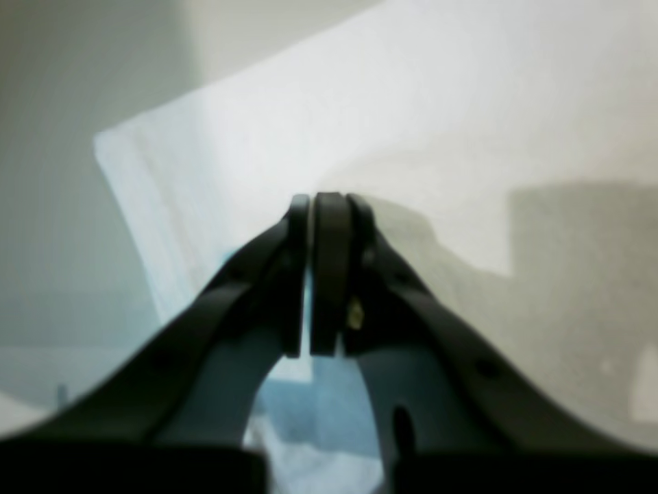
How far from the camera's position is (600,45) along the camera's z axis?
9.8 cm

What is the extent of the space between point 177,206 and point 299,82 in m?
0.060

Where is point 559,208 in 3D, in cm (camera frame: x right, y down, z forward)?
(6.4, -1.1, 10.3)

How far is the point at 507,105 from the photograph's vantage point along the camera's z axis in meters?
0.104

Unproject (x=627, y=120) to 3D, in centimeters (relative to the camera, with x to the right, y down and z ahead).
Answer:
(7.9, -3.3, 9.8)

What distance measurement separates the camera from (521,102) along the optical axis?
0.340ft

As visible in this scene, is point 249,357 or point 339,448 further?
point 339,448

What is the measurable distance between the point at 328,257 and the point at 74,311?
0.372ft

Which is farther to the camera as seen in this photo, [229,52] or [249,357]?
[229,52]

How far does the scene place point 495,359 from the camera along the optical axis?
2.63 inches

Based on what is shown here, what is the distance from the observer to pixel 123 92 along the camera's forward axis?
0.132 meters

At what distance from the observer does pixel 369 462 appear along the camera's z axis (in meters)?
0.124

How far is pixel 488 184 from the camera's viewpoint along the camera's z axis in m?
0.107

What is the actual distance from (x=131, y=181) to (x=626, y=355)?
0.545 feet

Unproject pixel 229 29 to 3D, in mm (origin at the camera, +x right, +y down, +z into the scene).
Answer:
(-32, -71, 122)

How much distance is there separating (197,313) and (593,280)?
10.4 centimetres

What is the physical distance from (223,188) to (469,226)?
81 mm

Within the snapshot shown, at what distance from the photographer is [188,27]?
12.5 centimetres

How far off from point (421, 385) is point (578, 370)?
6.3 centimetres

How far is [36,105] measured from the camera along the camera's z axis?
141 millimetres
